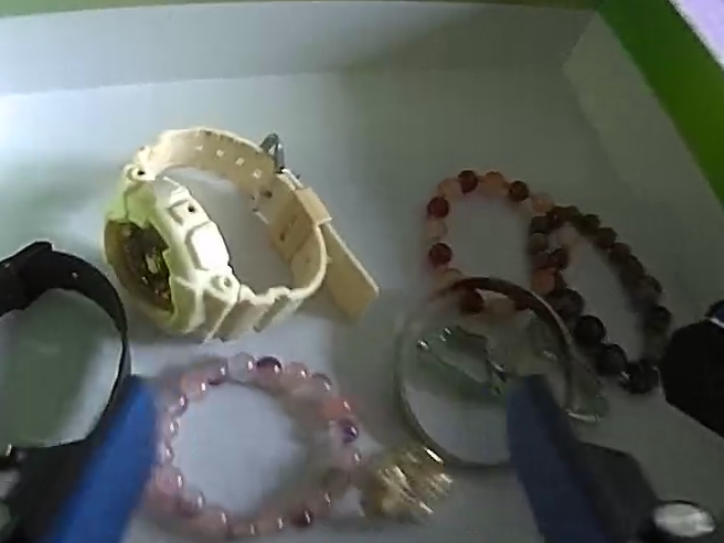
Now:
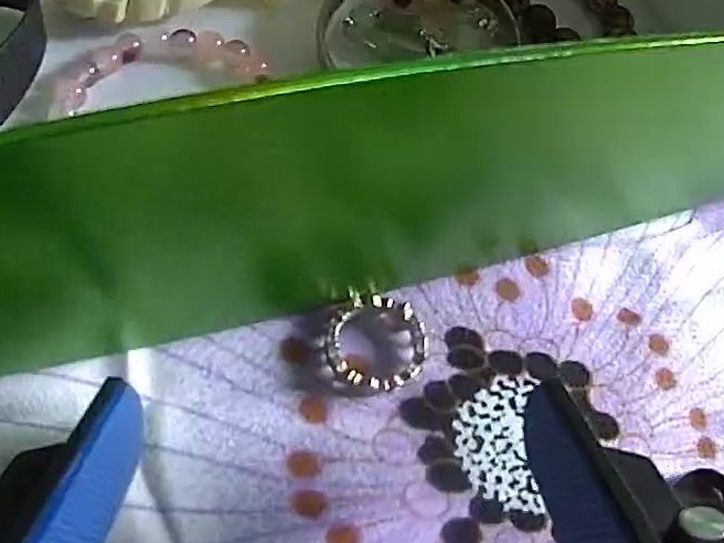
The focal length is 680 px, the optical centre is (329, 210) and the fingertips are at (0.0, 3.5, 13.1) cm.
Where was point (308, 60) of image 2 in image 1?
[386, 398]
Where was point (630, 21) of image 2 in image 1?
[668, 322]
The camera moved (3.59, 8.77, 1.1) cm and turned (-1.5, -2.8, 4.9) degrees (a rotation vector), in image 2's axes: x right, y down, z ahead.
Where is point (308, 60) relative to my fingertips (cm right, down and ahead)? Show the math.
Match in image 1: (386, 398)
Lens distortion: small
Without the rotation = (386, 398) rotated by (1.5, 2.8, -4.9) degrees = (434, 373)
Shift in y = 373 − 60 = 313 px
Pixels from centre = 373 − 210 = 163 px
Depth = (focal length × move down − pixels from centre × move ahead) ÷ shift = (680 × 8.77 − 163 × 1.1) ÷ 313 = (5963.6 − 179.3) ÷ 313 = 5784.3 ÷ 313 = 18.5 cm
Right of the camera = (x − centre x) × depth ÷ focal length = (308 − 329) × 18.5 ÷ 680 = -0.6 cm
Down from the camera = (y − centre y) × depth ÷ focal length = (60 − 210) × 18.5 ÷ 680 = -4.1 cm
Offset = (right, down, depth) − fingertips = (-0.6, -4.1, 18.5) − (0.0, 3.5, 13.1) = (-0.6, -7.6, 5.4) cm
Would the fingertips close on that exact spot? no
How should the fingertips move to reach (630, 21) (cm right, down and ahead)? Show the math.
Match in image 1: (668, 322)
Lens distortion: too large to triangulate
Depth by eye ≈ 20.7 cm
Right of the camera ≈ 10.1 cm
Down from the camera ≈ -6.4 cm
Offset = (right, down, depth) − fingertips = (10.1, -6.4, 20.7) − (0.0, 3.5, 13.1) = (10.1, -9.9, 7.6) cm
Would the fingertips close on that exact spot? no
